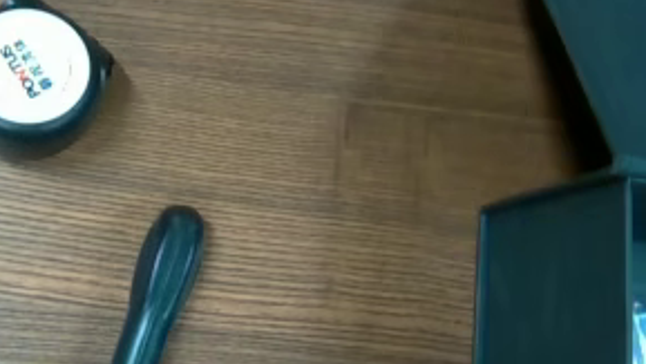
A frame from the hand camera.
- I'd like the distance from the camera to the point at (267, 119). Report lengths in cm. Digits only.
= 30.6
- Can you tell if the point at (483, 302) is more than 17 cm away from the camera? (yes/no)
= Yes.
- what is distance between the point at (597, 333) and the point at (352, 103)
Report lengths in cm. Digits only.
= 12.8
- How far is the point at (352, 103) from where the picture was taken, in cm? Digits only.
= 32.1
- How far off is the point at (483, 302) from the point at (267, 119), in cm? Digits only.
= 11.7
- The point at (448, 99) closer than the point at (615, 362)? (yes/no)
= No.
